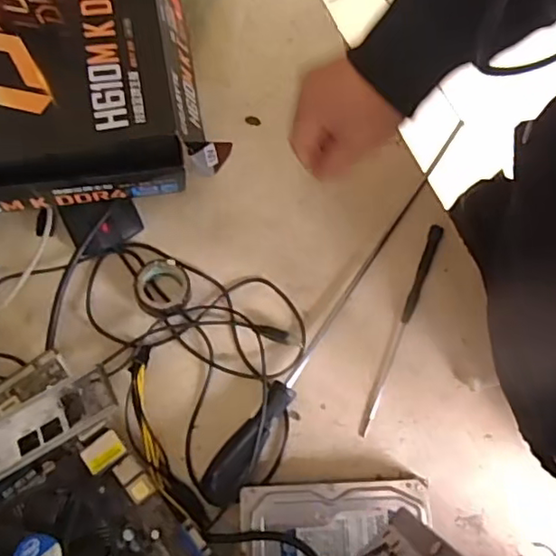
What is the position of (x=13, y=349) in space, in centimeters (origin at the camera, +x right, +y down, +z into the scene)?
(-21.8, 5.8, 50.3)

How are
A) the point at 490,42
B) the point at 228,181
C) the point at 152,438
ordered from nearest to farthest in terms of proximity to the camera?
the point at 490,42 → the point at 152,438 → the point at 228,181

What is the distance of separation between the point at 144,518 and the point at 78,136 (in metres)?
0.282

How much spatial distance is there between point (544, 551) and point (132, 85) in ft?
1.564

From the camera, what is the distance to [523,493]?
1.597 feet

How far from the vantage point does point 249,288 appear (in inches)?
20.37

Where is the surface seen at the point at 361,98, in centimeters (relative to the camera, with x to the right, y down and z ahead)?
(5.4, -11.7, 37.9)

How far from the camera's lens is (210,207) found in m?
0.527

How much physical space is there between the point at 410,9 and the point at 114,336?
1.123ft

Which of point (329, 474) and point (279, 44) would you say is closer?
point (329, 474)

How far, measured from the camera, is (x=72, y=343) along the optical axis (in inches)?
19.89

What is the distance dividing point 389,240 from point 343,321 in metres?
0.082

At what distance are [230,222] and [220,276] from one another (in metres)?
0.048

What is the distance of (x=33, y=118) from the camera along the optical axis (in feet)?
1.373

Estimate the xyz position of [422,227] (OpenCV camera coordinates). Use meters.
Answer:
(0.129, -0.046, 0.526)

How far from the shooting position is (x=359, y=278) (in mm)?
517

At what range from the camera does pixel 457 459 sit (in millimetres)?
493

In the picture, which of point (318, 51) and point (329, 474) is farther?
point (318, 51)

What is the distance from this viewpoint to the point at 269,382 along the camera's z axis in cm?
49.2

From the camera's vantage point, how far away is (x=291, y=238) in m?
0.526

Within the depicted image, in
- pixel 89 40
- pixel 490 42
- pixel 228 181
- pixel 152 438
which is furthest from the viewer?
pixel 228 181

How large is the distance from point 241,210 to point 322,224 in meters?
0.073
